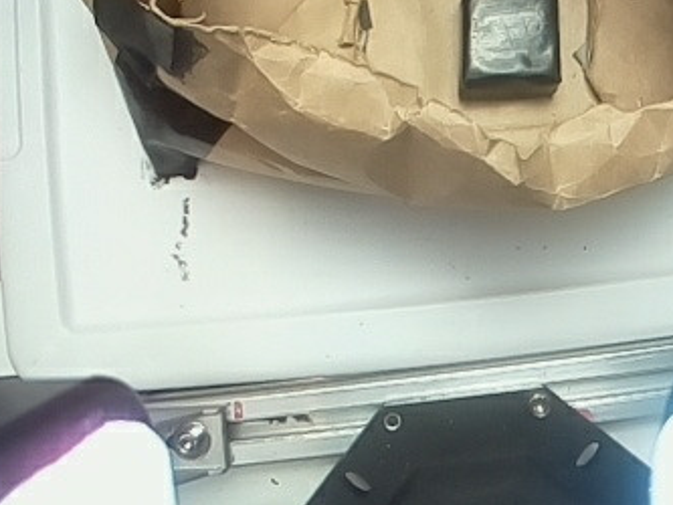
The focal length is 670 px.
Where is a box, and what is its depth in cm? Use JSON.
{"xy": [510, 37], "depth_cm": 27.5}
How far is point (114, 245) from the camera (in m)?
0.29
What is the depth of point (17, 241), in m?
0.29
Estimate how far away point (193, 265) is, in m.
0.29
